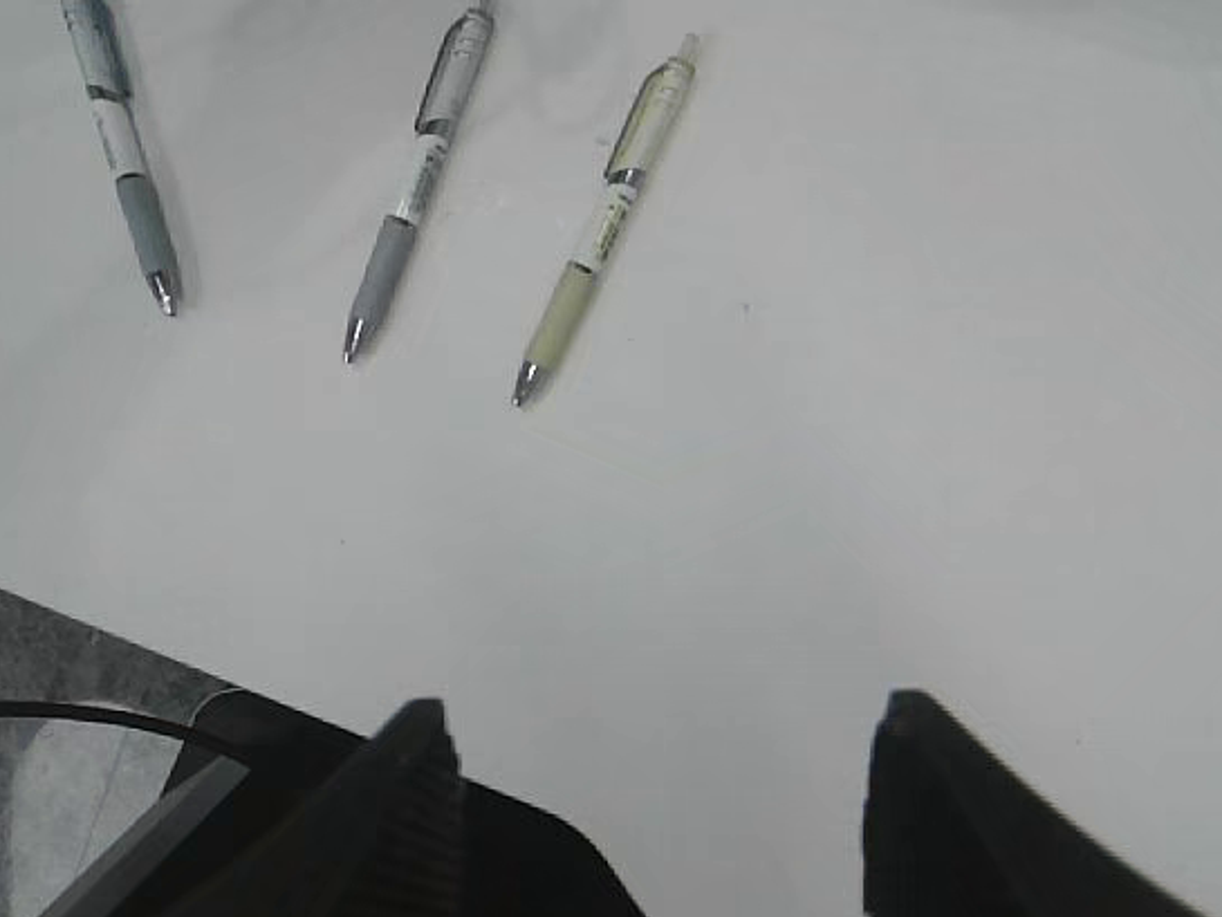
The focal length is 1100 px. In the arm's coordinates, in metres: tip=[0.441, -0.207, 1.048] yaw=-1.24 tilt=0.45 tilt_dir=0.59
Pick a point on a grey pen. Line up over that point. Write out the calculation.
Grey pen: at (463, 50)
Where the gripper would land: (737, 573)
Gap right in the image ≈ -0.100 m
Gap up in the image ≈ 0.192 m
Image right, in the arm's axes = (cos(yaw), sin(yaw)) = (cos(-1.24), sin(-1.24)) = (0.325, -0.946)
Image up, in the arm's axes = (-sin(yaw), cos(yaw)) = (0.946, 0.325)
Move = gap right × image right + gap up × image up = -0.100 × (0.325, -0.946) + 0.192 × (0.946, 0.325) = (0.149, 0.157) m
Target = tip + move = (0.441, -0.207) + (0.149, 0.157) = (0.590, -0.050) m
Length of the move = √(0.149² + 0.157²) = 0.216 m
Lined up to begin with (within 0.02 m)? 0.216 ≥ 0.02, so no
